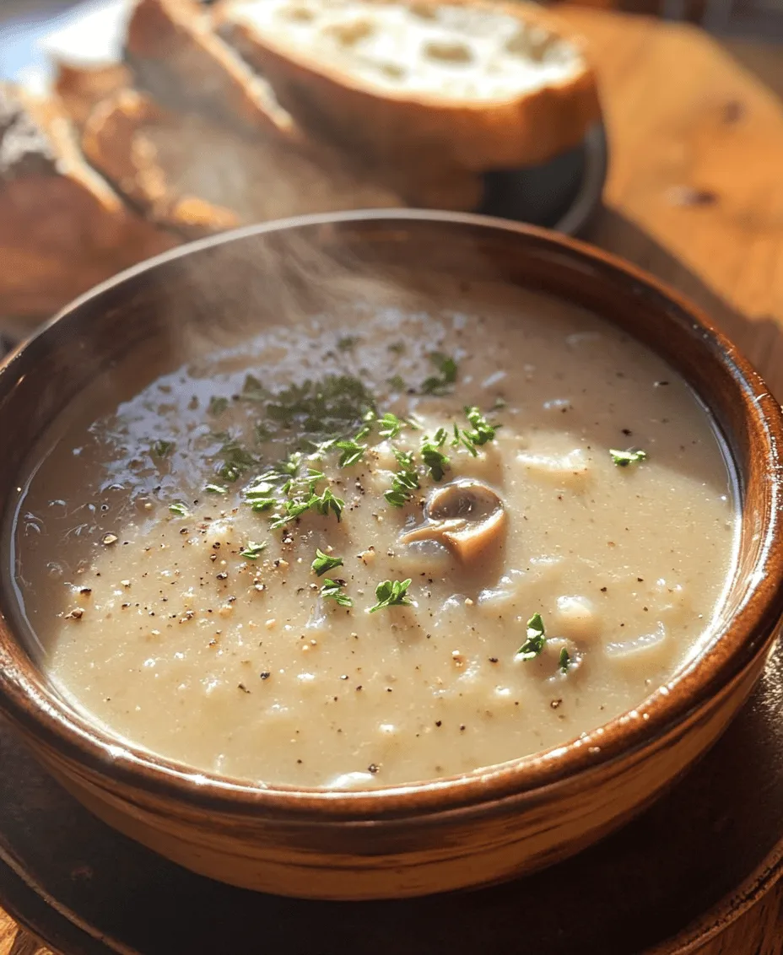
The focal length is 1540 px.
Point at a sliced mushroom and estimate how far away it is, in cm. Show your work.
Pixel: (461, 520)
Edges: (400, 535), (505, 512)
Size in the image = sqrt((505 - 400)^2 + (535 - 512)^2) = 107 px
Actual size: about 2.0 cm
Distance = focal length * actual size / size in the image = 1540 * 2.0 / 107 = 28.8 cm
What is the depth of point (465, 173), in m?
0.419
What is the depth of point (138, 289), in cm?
32.6
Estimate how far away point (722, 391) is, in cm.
29.6
